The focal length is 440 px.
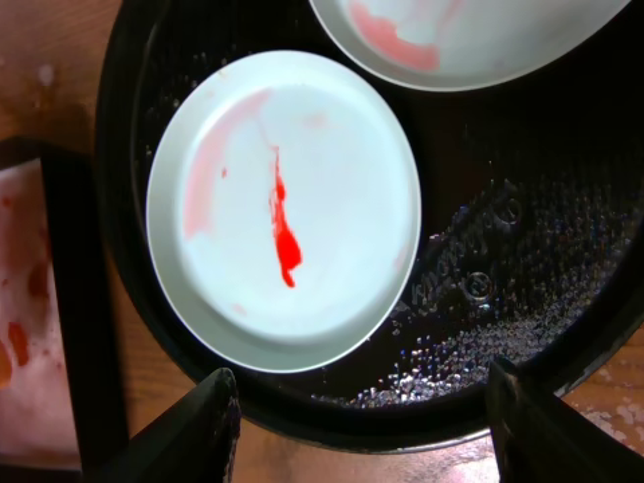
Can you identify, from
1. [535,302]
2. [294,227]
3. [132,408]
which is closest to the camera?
[535,302]

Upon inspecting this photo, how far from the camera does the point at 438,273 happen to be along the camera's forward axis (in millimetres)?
231

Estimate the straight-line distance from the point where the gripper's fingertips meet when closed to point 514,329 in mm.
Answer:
150

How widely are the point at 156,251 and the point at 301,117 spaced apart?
132 mm

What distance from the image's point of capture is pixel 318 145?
0.257 m

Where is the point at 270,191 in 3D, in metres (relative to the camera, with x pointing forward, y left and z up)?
(0.274, 0.032, 0.031)

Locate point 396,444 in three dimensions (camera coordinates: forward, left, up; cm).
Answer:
(22.8, -4.0, -10.8)

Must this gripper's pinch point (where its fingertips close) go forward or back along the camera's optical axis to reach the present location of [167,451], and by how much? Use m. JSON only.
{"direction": "back", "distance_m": 0.031}

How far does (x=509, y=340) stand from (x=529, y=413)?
159mm

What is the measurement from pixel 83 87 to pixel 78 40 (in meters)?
0.038

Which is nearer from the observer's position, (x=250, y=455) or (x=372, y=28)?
(x=372, y=28)

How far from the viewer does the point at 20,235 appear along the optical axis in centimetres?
38.4

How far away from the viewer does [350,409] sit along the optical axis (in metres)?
0.255

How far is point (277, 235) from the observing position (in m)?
0.273

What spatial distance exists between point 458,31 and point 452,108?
0.037 m

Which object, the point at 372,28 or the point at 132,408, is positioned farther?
the point at 132,408

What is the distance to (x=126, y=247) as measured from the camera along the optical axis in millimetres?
319

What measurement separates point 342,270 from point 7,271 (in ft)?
1.050

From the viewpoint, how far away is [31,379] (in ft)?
1.268

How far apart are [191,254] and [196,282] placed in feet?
0.064

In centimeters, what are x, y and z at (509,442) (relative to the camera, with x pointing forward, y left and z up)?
(8.0, -3.6, -3.8)

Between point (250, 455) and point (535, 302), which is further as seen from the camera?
point (250, 455)

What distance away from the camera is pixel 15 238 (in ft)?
1.273

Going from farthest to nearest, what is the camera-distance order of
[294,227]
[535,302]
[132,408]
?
1. [132,408]
2. [294,227]
3. [535,302]

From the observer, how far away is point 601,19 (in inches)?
6.94

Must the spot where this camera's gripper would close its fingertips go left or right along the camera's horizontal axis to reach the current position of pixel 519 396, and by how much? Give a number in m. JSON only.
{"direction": "right", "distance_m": 0.028}

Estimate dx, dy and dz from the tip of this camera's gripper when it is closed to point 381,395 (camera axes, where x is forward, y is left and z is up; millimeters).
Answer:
(152, -28, -53)
